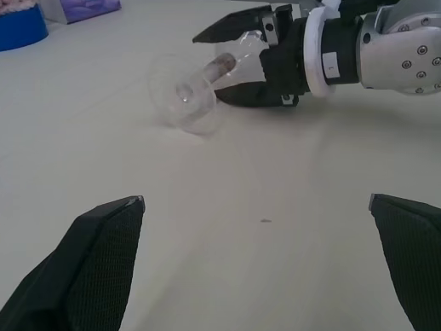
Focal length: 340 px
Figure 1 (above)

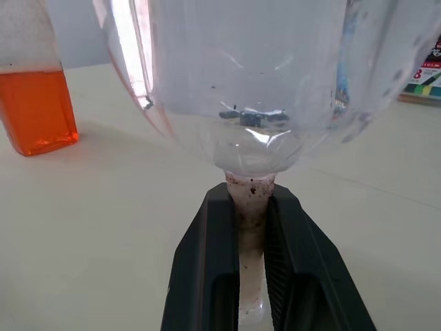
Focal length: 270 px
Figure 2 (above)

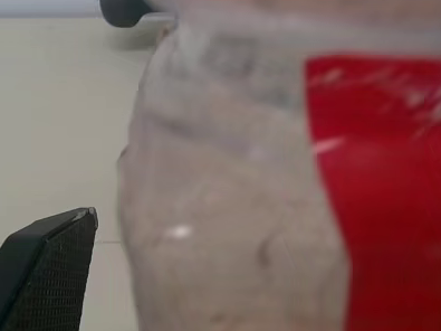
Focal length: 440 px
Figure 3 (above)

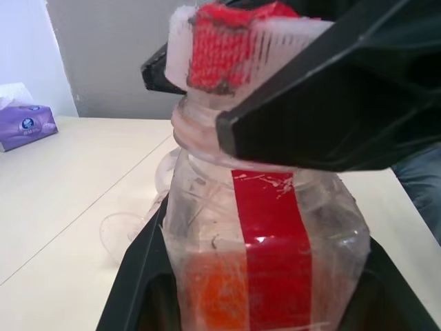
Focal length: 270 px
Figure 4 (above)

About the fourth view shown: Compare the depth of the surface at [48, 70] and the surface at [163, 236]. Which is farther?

The surface at [48, 70]

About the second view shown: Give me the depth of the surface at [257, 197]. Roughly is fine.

About 76 mm

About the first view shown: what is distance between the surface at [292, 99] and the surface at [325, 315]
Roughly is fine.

About 177 mm

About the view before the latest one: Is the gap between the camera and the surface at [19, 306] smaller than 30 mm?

No

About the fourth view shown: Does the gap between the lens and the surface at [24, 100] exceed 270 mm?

Yes

